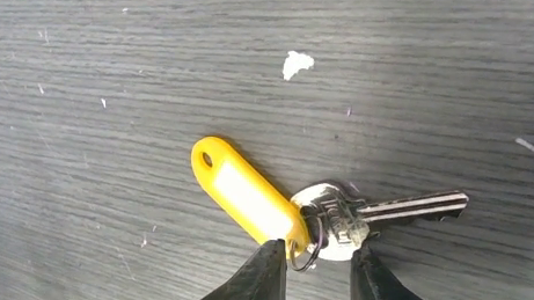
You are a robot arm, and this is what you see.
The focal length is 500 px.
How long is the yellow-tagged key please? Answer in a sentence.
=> It's 4.9 cm long.
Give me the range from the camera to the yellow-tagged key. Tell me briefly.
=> Roughly 15.4 cm.
